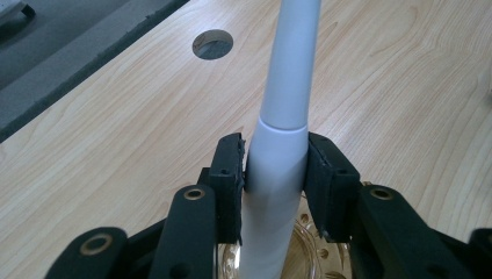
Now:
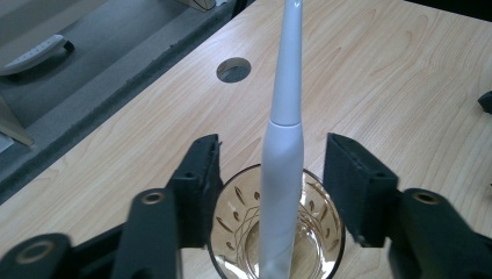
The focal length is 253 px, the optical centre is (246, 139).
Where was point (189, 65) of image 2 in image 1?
[160, 37]
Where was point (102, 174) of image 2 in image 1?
[50, 168]
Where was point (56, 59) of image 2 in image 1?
[13, 26]
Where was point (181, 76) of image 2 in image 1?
[150, 49]
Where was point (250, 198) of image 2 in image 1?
hidden
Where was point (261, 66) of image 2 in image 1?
[245, 41]
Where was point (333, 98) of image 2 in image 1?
[328, 81]
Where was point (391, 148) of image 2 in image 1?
[393, 142]
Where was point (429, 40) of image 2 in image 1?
[437, 17]
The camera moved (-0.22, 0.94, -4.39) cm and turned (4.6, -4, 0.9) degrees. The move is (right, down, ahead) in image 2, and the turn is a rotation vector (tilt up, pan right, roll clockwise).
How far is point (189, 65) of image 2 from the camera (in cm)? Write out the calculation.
Match in image 1: (160, 37)
Lens distortion: small
With the camera's turn undone = (160, 37) rotated by (-4.6, 4, -0.9) degrees = (180, 63)
Parallax in x = 180 - 189 = -9 px, too small to triangulate
Depth ~ 37.1 cm
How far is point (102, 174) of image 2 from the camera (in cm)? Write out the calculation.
Match in image 1: (50, 168)
Lens distortion: small
With the camera's turn undone = (50, 168) rotated by (-4.6, 4, -0.9) degrees = (75, 190)
Parallax in x = 75 - 102 = -27 px
Pixels from centre = 75 - 246 = -171 px
Depth = (focal length * move right - pixels from centre * move ahead) / parallax = (253 * (-0.22) - (-171) * (-4.39)) / (-27) = (-55.66 - 750.69) / (-27) = -806.35 / (-27) = 29.9 cm
